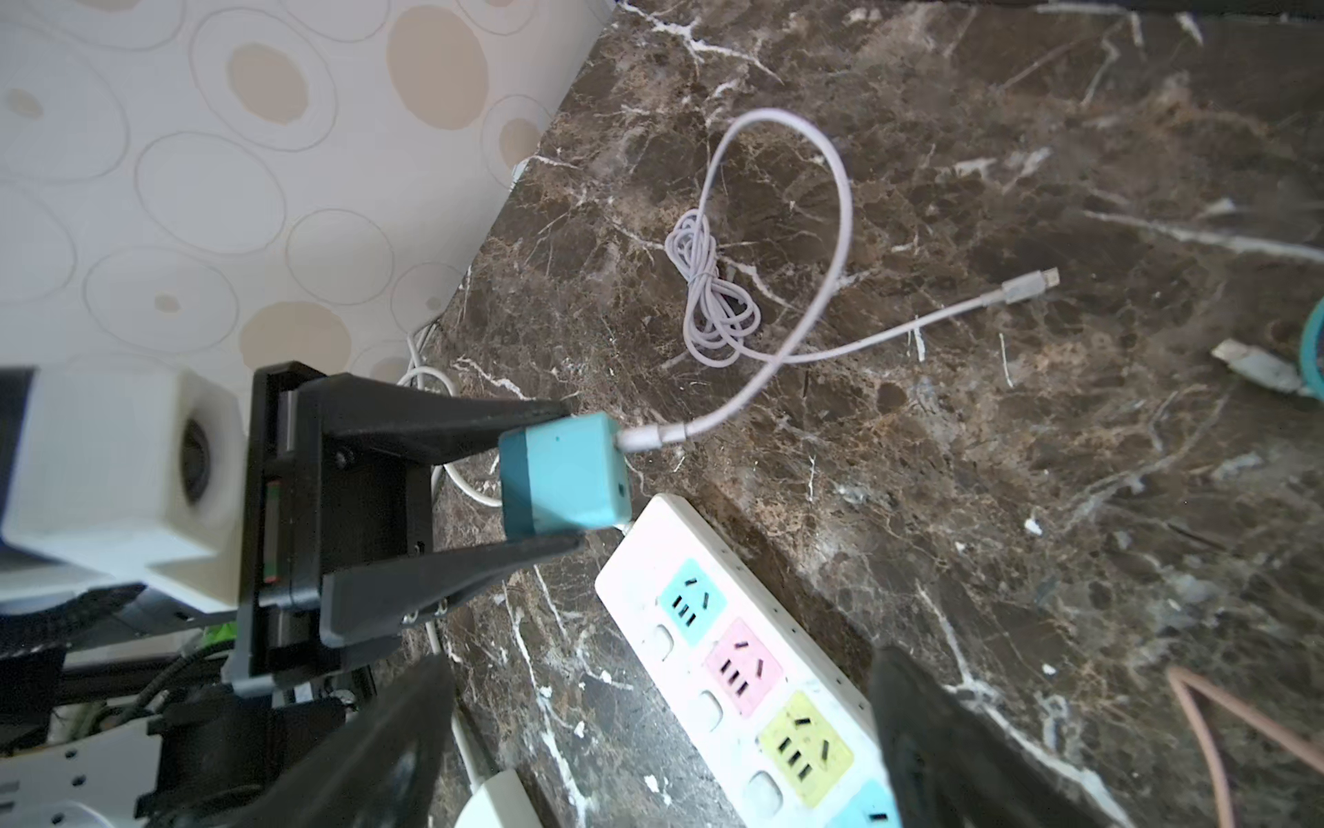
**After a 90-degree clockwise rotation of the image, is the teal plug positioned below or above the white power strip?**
above

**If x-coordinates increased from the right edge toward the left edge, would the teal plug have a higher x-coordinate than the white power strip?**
yes

